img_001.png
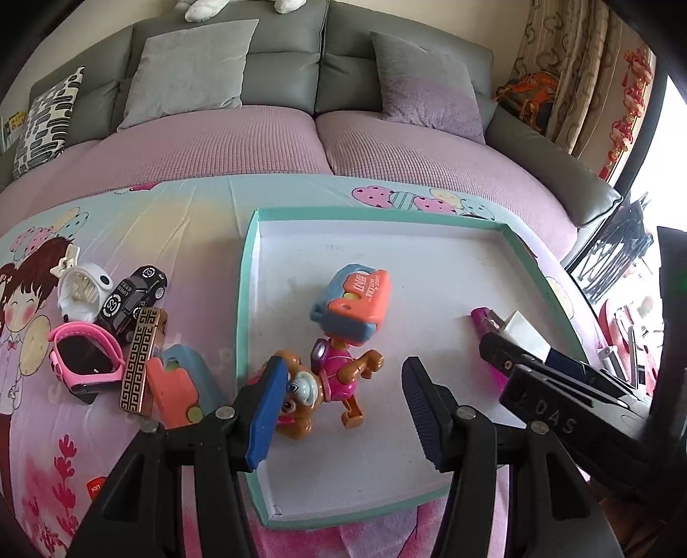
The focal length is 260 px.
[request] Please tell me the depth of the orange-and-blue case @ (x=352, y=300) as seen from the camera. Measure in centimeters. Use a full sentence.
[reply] The camera depth at the orange-and-blue case @ (x=352, y=300) is 15.6 centimetres.
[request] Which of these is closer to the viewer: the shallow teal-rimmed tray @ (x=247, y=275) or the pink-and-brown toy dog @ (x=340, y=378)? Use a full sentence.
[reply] Comparing the shallow teal-rimmed tray @ (x=247, y=275) and the pink-and-brown toy dog @ (x=340, y=378), the smaller distance from the camera belongs to the pink-and-brown toy dog.
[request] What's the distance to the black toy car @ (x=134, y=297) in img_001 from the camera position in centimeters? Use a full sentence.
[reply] Seen from the camera, the black toy car @ (x=134, y=297) in img_001 lies at a depth of 15.3 centimetres.
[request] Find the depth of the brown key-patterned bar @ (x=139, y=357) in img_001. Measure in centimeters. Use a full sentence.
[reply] The range from the camera to the brown key-patterned bar @ (x=139, y=357) in img_001 is 13.8 centimetres.
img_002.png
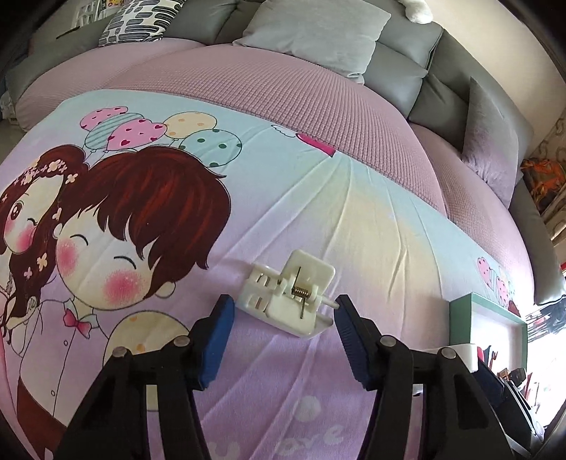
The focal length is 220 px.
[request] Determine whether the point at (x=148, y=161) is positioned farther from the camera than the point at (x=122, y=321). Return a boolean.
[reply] True
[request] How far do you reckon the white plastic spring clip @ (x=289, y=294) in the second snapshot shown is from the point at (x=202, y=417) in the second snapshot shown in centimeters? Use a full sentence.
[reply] As the crow flies, the white plastic spring clip @ (x=289, y=294) in the second snapshot shown to the point at (x=202, y=417) in the second snapshot shown is 9.0 centimetres.
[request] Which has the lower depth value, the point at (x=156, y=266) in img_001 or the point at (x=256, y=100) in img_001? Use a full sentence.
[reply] Of the point at (x=156, y=266) in img_001 and the point at (x=256, y=100) in img_001, nearest the camera position is the point at (x=156, y=266) in img_001.
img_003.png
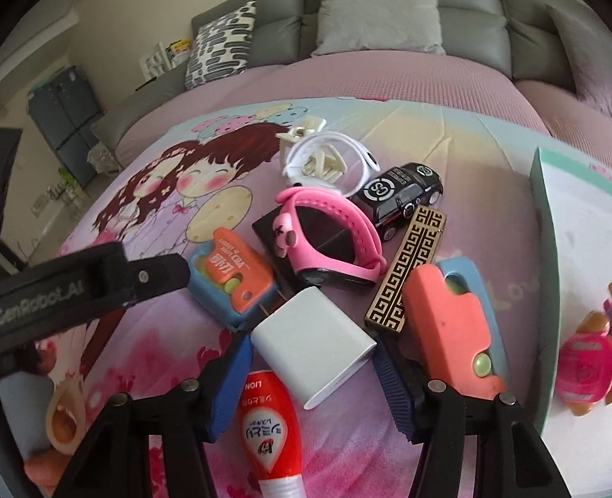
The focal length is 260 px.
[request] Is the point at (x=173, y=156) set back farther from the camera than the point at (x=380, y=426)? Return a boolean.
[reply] True
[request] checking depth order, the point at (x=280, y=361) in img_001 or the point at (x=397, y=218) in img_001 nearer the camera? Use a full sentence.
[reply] For the point at (x=280, y=361) in img_001 versus the point at (x=397, y=218) in img_001, closer to the camera is the point at (x=280, y=361) in img_001.
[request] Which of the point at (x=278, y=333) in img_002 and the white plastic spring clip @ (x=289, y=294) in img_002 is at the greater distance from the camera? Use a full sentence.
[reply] Between the point at (x=278, y=333) in img_002 and the white plastic spring clip @ (x=289, y=294) in img_002, the object deeper in the scene is the point at (x=278, y=333) in img_002.
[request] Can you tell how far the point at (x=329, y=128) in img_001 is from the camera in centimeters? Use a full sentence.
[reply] The point at (x=329, y=128) in img_001 lies at roughly 59.8 centimetres from the camera.
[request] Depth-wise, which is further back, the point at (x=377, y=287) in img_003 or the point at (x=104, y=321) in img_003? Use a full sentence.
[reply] Out of the point at (x=377, y=287) in img_003 and the point at (x=104, y=321) in img_003, the one further from the camera is the point at (x=104, y=321) in img_003.
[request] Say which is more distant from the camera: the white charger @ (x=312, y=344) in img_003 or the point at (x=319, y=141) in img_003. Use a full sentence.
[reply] Measured from the camera, the farther of the white charger @ (x=312, y=344) in img_003 and the point at (x=319, y=141) in img_003 is the point at (x=319, y=141) in img_003.
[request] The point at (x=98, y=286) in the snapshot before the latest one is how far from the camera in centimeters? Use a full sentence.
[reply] The z-distance from the camera to the point at (x=98, y=286) in the snapshot before the latest one is 9.8 centimetres.
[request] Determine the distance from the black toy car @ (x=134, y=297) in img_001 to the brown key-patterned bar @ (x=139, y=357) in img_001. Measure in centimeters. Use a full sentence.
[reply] The brown key-patterned bar @ (x=139, y=357) in img_001 lies at a distance from the black toy car @ (x=134, y=297) in img_001 of about 4.7 centimetres.
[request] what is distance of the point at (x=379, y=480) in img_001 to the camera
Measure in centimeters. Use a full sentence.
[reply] The point at (x=379, y=480) in img_001 has a depth from the camera of 12.8 centimetres.
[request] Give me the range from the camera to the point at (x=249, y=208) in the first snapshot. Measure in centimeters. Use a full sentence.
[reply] The range from the camera to the point at (x=249, y=208) in the first snapshot is 26.1 centimetres.
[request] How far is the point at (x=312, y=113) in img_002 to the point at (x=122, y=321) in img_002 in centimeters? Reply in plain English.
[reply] Straight-line distance, the point at (x=312, y=113) in img_002 to the point at (x=122, y=321) in img_002: 33.8 centimetres.
